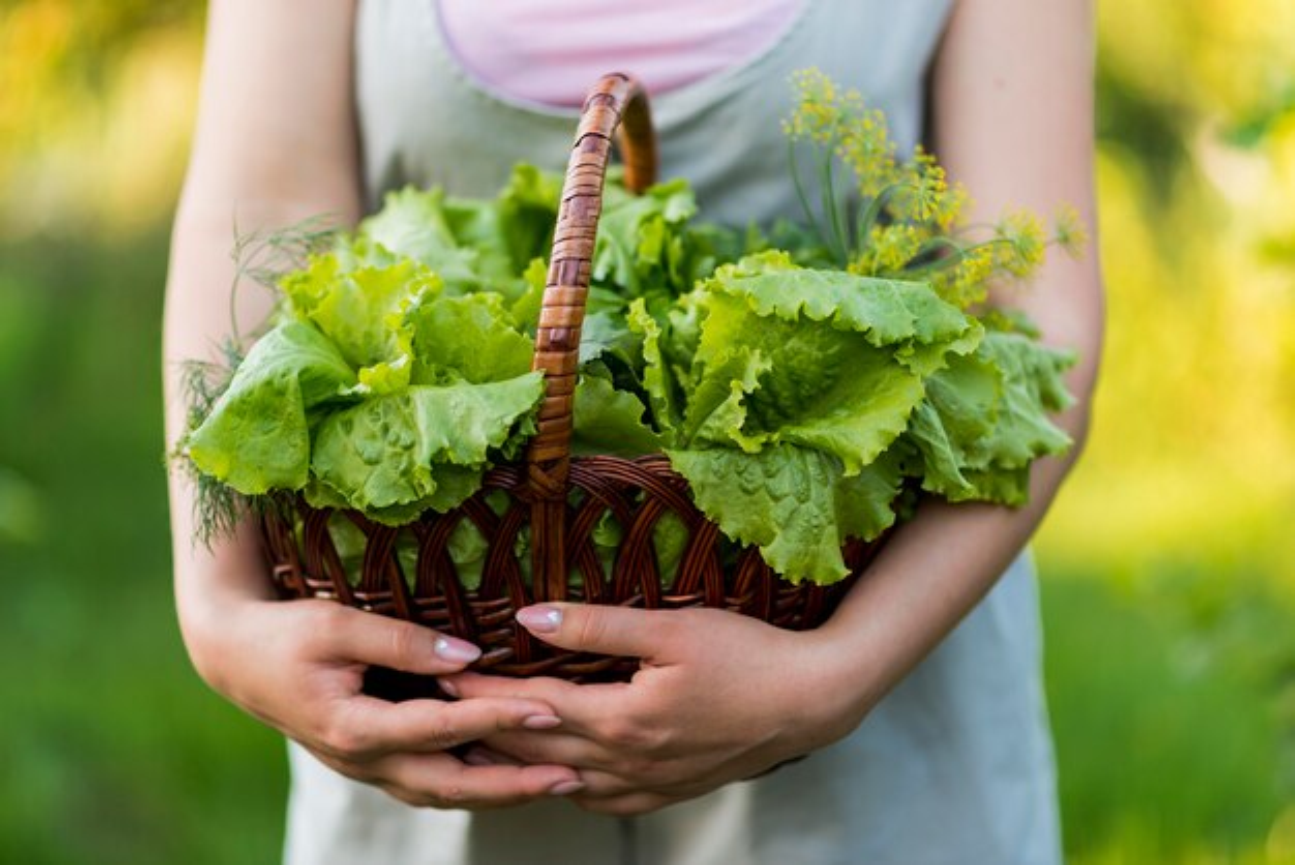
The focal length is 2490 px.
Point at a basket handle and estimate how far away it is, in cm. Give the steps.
Position in the image: (571, 301)
Opposite edges: (538, 599), (617, 73)
Apparent size = sqrt((617 - 538)^2 + (599 - 73)^2) = 532 px
Real size: about 20.6 cm
Depth = focal length * real size / apparent size = 2490 * 20.6 / 532 = 96.4 cm
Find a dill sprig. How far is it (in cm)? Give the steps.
Position in the image: (905, 203)
Opposite edges: (785, 127), (1022, 278)
Apparent size = sqrt((1022 - 785)^2 + (278 - 127)^2) = 281 px
Real size: about 12.1 cm
Depth = focal length * real size / apparent size = 2490 * 12.1 / 281 = 107.2 cm
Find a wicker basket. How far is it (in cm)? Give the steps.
Position in the image: (549, 491)
Opposite edges: (431, 690), (642, 94)
Apparent size = sqrt((642 - 431)^2 + (690 - 94)^2) = 632 px
Real size: about 25.2 cm
Depth = focal length * real size / apparent size = 2490 * 25.2 / 632 = 99.3 cm
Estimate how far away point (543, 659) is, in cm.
101.8
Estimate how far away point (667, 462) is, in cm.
96.8
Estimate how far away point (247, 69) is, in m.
1.192
